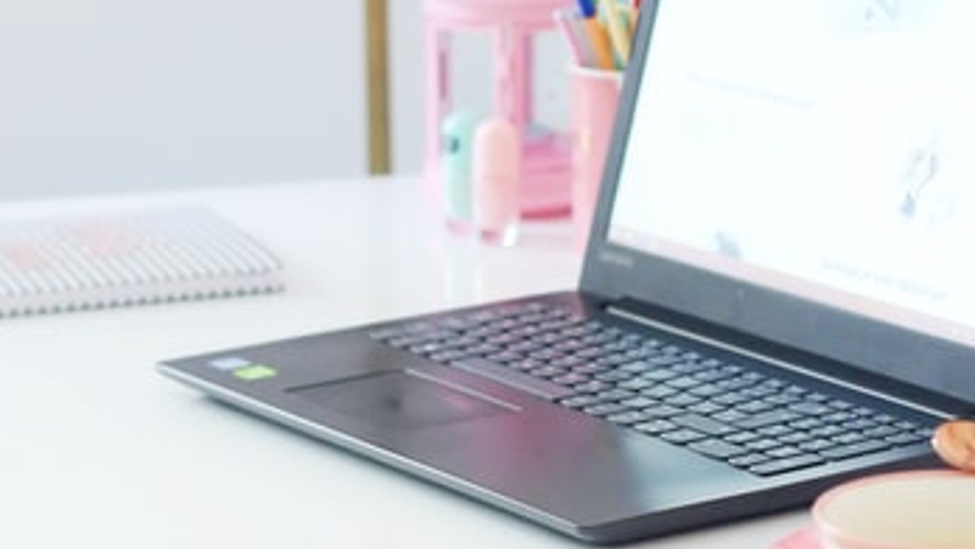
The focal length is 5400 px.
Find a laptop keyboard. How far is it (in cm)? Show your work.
Location: (665, 385)
Opposite edges: (379, 326), (920, 455)
Size in the image = √((920 - 379)² + (455 - 326)²) = 556 px
Actual size ≈ 26.0 cm
Distance = focal length · actual size / size in the image = 5400 · 26.0 / 556 = 252.5 cm
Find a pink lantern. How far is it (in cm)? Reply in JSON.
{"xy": [500, 32], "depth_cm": 290.1}
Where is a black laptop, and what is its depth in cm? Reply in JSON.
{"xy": [777, 211], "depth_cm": 260.8}
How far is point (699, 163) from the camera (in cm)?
266.1
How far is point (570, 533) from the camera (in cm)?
231.8
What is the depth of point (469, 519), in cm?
235.7
